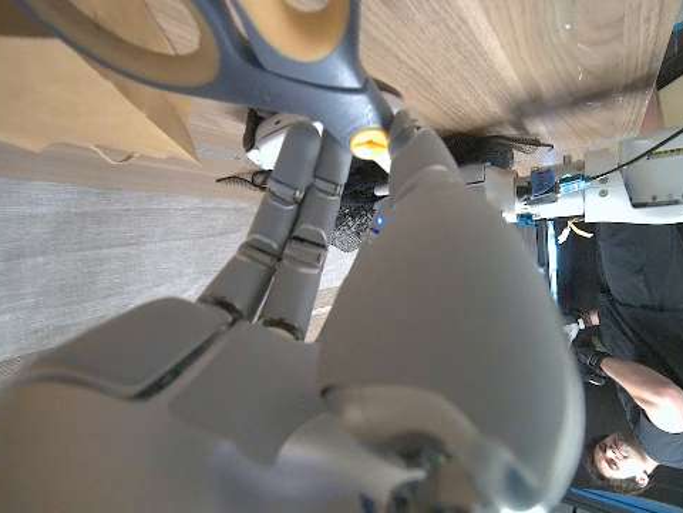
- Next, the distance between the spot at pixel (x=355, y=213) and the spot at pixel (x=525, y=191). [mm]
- 262 millimeters.
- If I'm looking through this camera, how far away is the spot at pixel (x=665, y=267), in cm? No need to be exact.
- 121 centimeters.
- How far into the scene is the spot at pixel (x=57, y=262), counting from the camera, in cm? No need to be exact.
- 54 centimeters.
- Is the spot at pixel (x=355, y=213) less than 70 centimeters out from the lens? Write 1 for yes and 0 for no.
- 1
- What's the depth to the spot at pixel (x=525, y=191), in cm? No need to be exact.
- 36 centimeters.
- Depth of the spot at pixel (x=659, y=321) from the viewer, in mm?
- 1209 millimeters.
